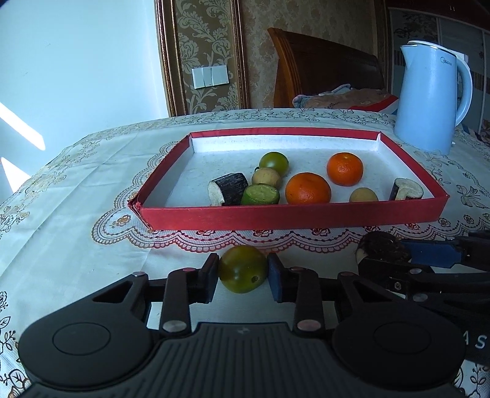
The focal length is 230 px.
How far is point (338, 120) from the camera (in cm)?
48.4
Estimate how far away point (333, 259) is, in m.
0.171
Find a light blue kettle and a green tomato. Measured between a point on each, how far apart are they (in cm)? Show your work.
Light blue kettle: at (427, 115), depth: about 31.7 cm
Green tomato: at (242, 270), depth: about 13.7 cm
Offset in the image plane: about 42.8 cm
Depth offset = 31.7 - 13.7 = 18.0 cm
Total distance = sqrt(offset in the image plane^2 + depth offset^2) = sqrt(42.8^2 + 18.0^2) = 46.4 cm
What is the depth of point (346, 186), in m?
0.248
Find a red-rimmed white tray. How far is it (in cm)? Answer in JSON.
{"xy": [172, 200], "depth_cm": 25.3}
